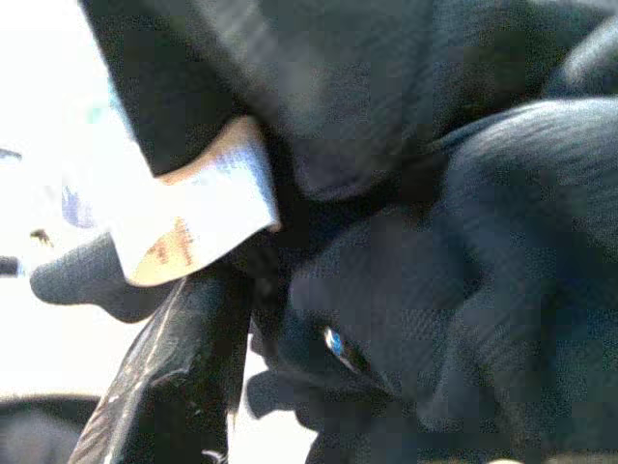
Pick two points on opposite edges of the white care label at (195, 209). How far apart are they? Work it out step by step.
Real size ~ 1.6 cm
Edge pixels: (175, 171), (219, 256)
Apparent size = sqrt((219 - 175)**2 + (256 - 171)**2) = 96 px
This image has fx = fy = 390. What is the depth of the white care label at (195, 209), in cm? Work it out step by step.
Depth = focal length * real size / apparent size = 390 * 1.6 / 96 = 6.5 cm
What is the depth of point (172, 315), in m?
0.065
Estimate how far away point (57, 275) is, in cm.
8.1
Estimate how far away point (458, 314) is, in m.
0.057
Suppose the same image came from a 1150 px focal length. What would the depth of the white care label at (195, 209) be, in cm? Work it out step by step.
Depth = focal length * real size / apparent size = 1150 * 1.6 / 96 = 19.2 cm
